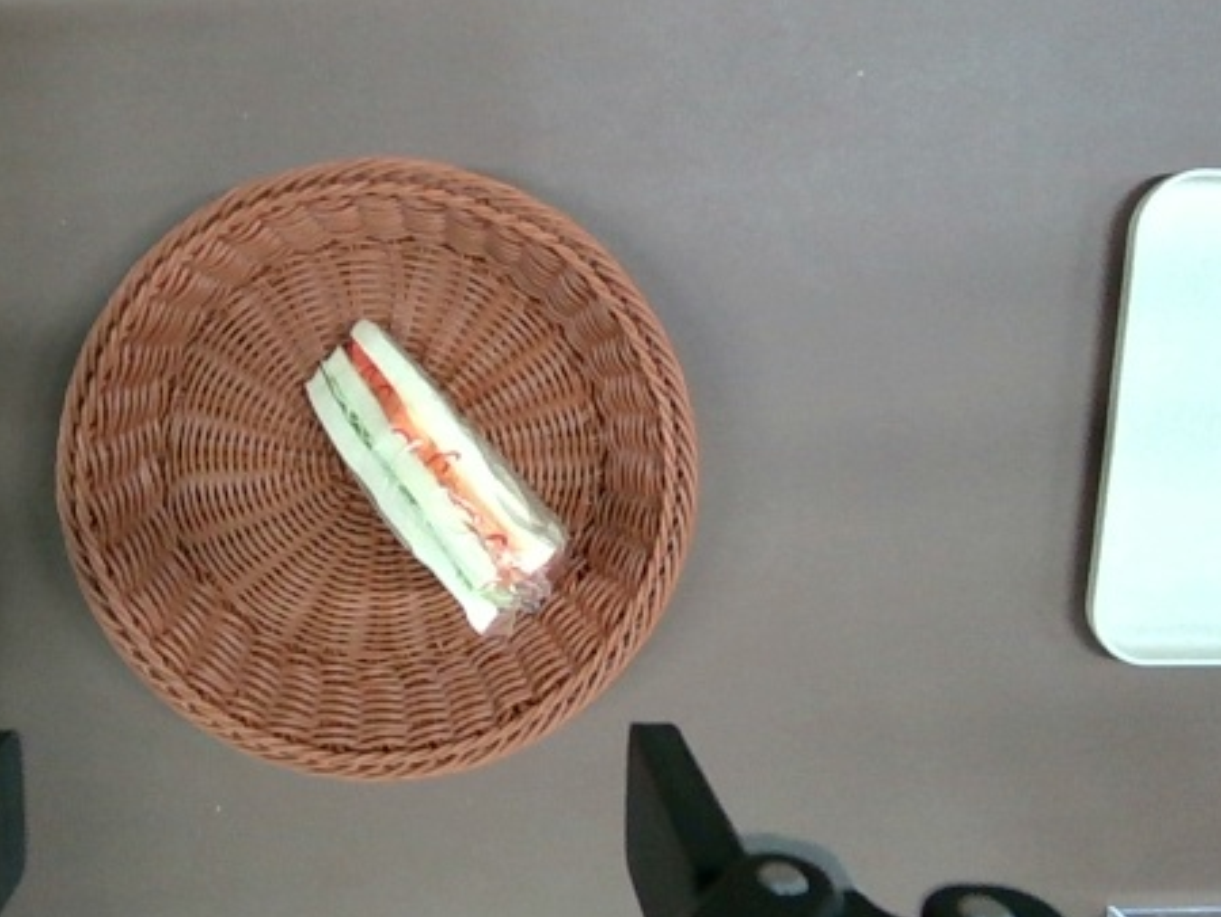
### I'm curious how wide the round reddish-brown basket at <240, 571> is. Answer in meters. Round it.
About 0.29 m.

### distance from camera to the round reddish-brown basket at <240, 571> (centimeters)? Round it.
Approximately 53 cm.

